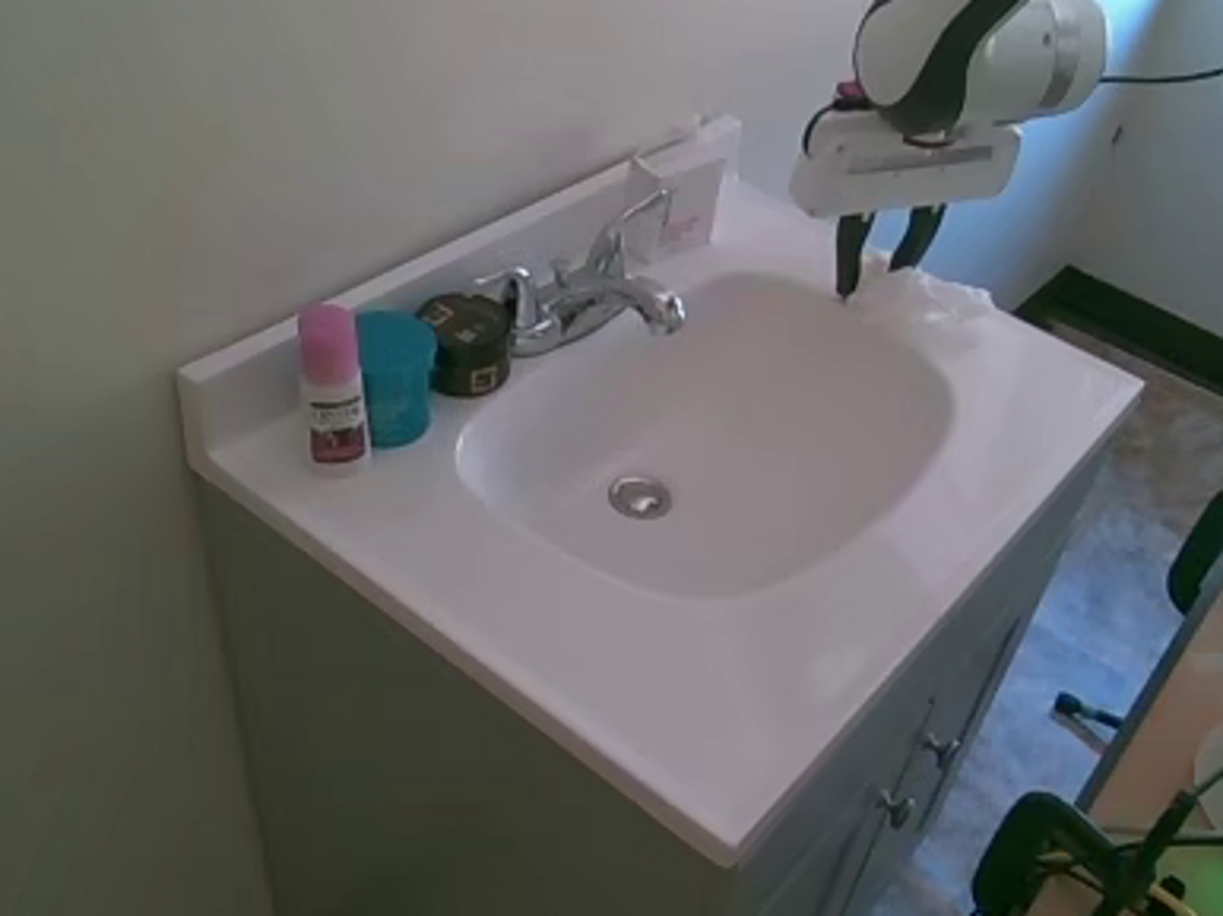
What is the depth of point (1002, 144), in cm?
101.9
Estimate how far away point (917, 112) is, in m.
0.811
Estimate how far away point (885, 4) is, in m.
0.807
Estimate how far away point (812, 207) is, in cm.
98.9
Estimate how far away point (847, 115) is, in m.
0.958
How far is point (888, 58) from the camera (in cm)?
80.4
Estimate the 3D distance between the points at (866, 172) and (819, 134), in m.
0.054
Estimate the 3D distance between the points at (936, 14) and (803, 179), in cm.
22.3
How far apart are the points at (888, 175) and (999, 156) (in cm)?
10.6
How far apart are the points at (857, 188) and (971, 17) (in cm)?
24.7
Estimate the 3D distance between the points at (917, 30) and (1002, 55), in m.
0.063
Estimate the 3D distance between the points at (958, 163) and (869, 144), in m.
0.096
